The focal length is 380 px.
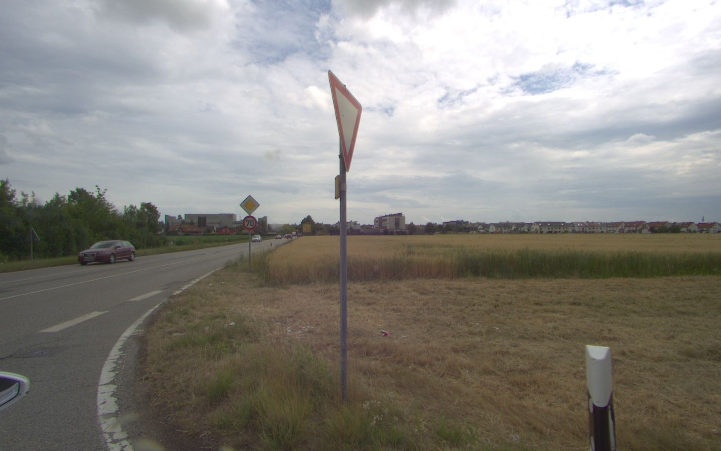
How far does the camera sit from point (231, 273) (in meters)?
14.6

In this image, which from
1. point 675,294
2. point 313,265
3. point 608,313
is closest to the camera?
point 608,313

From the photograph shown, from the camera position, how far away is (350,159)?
11.3 ft

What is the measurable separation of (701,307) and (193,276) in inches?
590

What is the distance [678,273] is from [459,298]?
11.6 metres

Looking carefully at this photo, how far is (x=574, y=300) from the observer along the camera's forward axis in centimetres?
921

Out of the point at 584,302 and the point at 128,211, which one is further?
the point at 128,211

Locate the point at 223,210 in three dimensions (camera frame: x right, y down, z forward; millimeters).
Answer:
(-5584, -606, 15440)

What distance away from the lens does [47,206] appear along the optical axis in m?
34.8

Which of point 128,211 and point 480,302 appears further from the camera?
point 128,211

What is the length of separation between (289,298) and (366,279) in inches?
162

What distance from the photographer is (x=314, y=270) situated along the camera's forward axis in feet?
40.5

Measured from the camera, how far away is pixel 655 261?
15210 millimetres

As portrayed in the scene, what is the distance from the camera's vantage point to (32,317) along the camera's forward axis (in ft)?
23.1

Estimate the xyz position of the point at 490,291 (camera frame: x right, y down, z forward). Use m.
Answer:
(3.64, 1.76, 10.46)

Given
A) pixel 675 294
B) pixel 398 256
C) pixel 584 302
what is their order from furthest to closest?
pixel 398 256 → pixel 675 294 → pixel 584 302

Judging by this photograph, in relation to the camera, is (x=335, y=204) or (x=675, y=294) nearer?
(x=335, y=204)

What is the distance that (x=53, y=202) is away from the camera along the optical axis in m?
35.4

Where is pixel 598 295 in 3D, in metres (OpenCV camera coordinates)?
(6.59, 1.85, 10.36)

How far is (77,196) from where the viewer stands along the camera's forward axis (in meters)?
49.7

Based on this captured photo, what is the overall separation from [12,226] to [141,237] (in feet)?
65.4

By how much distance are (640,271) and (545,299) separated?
8.55 meters

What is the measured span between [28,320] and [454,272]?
37.3 feet
